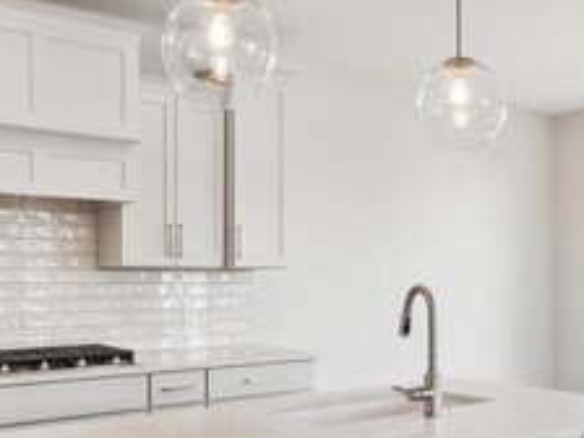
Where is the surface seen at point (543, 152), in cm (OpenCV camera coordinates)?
(207, -53, 670)

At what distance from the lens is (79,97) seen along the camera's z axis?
3.72 metres

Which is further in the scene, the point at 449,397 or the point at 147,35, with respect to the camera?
the point at 147,35

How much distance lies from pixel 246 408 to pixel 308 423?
0.20m

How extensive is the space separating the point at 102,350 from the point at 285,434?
190 cm

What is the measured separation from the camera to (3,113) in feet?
11.5

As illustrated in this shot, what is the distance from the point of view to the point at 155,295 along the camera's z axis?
14.6 ft

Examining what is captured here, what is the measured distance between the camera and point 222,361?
156 inches

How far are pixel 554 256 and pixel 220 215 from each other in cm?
347

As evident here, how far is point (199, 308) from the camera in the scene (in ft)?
15.1

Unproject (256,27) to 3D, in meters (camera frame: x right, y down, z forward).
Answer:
(-0.09, -0.51, 2.24)

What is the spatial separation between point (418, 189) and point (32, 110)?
117 inches

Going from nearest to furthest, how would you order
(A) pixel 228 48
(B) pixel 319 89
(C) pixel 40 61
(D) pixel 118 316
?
(A) pixel 228 48, (C) pixel 40 61, (D) pixel 118 316, (B) pixel 319 89

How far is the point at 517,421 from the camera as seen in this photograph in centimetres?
230

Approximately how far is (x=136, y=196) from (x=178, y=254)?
401 millimetres

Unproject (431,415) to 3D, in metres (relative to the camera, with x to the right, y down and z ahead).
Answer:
(0.42, 0.59, 2.39)

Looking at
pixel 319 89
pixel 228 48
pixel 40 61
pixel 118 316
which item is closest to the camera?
pixel 228 48

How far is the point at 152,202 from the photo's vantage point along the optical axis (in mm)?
4126

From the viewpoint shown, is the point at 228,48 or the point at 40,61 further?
the point at 40,61

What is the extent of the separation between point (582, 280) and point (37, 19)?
15.2 feet

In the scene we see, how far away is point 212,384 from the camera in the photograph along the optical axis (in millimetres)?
3929

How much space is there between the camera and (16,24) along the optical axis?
358 cm
